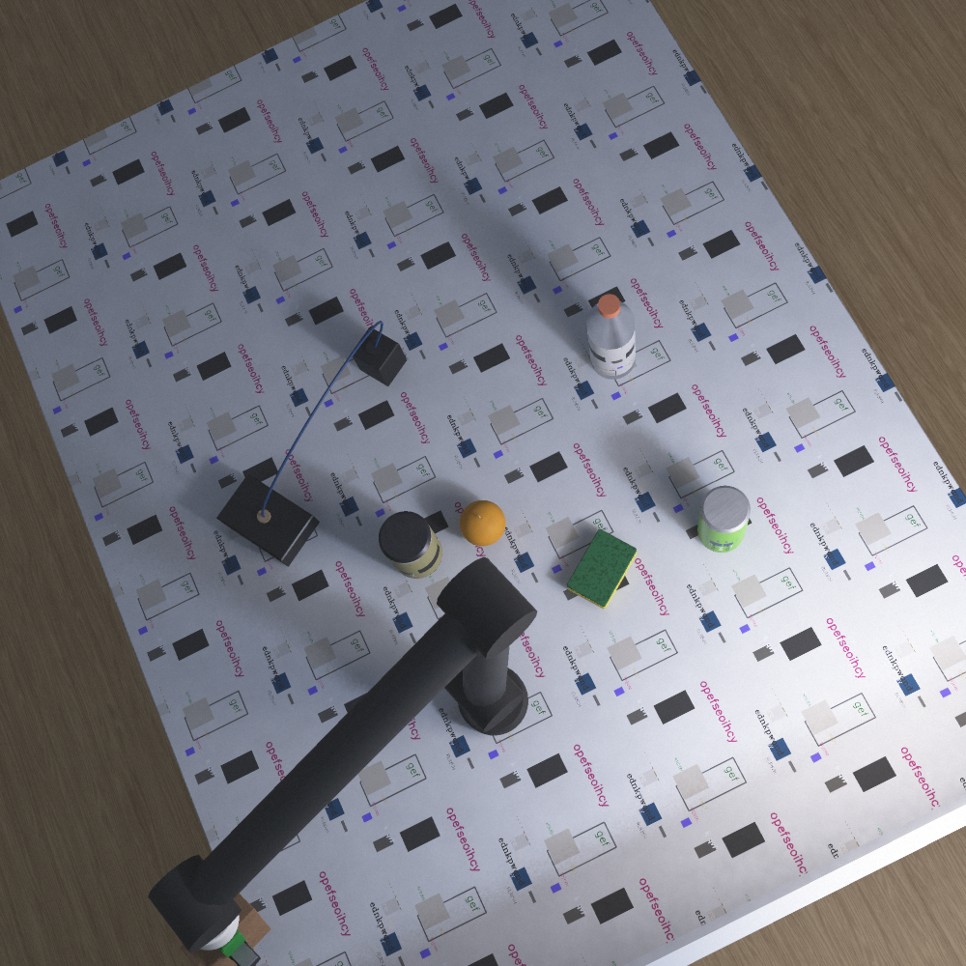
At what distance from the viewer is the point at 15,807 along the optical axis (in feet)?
8.695

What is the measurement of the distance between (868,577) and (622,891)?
1.795ft

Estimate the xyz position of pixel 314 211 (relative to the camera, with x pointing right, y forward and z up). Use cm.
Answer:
(-27.1, 205.1, 43.7)

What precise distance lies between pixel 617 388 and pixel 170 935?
4.822 ft

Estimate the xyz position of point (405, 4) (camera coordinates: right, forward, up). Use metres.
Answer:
(-0.130, 2.140, 0.802)

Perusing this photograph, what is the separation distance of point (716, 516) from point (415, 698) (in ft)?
1.800

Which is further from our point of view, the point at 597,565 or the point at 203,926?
the point at 597,565

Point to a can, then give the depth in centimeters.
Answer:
(411,544), 175.9 centimeters

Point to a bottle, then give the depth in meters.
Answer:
[611, 337], 1.768 meters

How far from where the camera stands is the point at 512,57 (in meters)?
2.085

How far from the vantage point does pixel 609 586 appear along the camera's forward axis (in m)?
1.793

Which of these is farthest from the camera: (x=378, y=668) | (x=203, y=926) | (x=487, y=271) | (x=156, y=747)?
(x=156, y=747)

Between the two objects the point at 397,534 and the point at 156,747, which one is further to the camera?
the point at 156,747

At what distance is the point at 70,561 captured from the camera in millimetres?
2789

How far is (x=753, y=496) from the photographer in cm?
183.0

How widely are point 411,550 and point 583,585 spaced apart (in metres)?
0.249

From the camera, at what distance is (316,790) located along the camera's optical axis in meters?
1.393

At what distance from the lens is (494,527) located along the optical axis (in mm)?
1809

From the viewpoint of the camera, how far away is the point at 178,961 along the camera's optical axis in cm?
252.1
